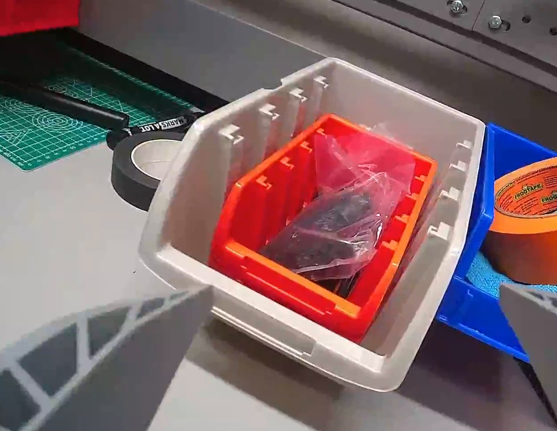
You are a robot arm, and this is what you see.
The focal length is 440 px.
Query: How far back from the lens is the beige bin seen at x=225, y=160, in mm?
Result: 249 millimetres.
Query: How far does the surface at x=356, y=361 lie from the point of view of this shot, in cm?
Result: Maybe 20.9 centimetres.
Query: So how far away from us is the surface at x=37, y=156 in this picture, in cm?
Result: Roughly 41.6 centimetres from the viewpoint.
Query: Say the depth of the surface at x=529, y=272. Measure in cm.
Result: About 23.5 centimetres.
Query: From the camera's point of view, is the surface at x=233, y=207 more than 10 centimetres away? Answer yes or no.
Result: Yes
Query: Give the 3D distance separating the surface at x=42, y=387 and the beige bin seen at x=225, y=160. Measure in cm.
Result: ~18.4 centimetres
